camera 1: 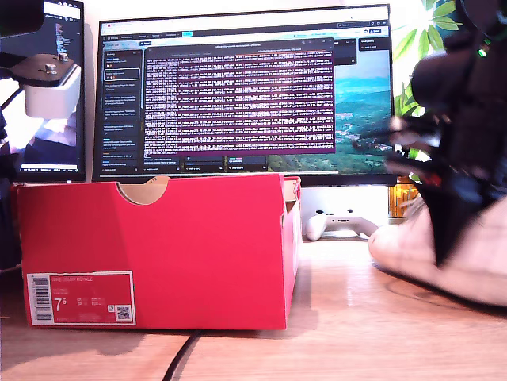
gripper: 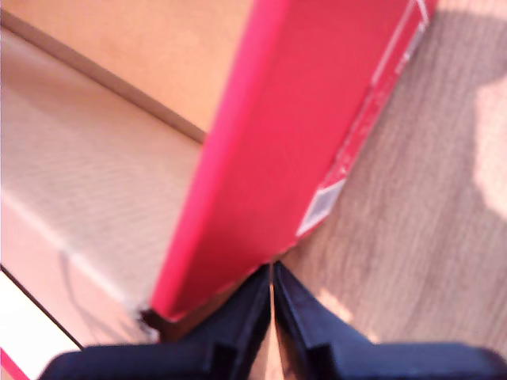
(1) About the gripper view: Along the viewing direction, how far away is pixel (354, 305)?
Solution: About 179 millimeters.
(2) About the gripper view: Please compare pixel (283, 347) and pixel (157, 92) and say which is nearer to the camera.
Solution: Pixel (283, 347).
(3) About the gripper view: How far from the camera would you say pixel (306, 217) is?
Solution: About 142 millimeters.
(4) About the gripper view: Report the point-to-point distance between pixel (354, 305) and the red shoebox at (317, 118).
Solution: About 113 millimeters.
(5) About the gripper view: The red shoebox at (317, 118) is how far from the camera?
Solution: About 101 millimeters.
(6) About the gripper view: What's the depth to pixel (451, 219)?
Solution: About 154 millimeters.
